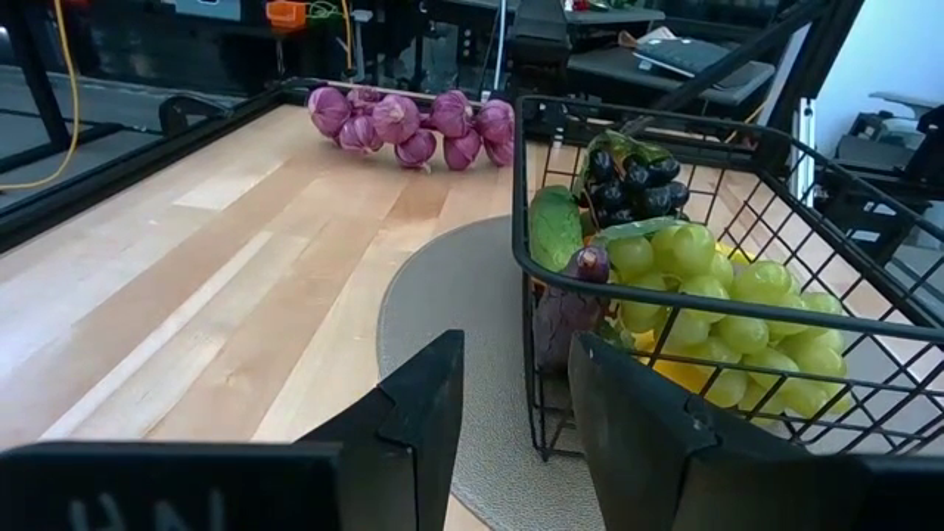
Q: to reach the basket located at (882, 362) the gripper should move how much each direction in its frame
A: right 11.3 inches, down 5.0 inches, forward 8.1 inches
